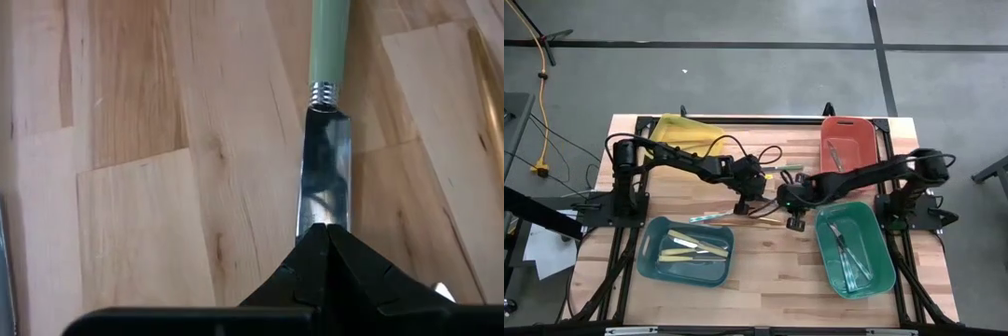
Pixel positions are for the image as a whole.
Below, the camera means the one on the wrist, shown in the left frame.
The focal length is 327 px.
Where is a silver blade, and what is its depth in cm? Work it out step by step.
Location: (324, 171)
Edges: (323, 222), (326, 111)
Size in the image = √((326 − 323)² + (222 − 111)²) = 111 px
Physical size ≈ 3.8 cm
Distance from the camera = focal length × physical size ÷ size in the image = 327 × 3.8 ÷ 111 = 11.2 cm
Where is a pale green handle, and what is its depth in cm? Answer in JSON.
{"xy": [329, 41], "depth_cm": 11.6}
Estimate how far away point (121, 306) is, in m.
0.099
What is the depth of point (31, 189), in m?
0.108
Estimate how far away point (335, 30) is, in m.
0.117
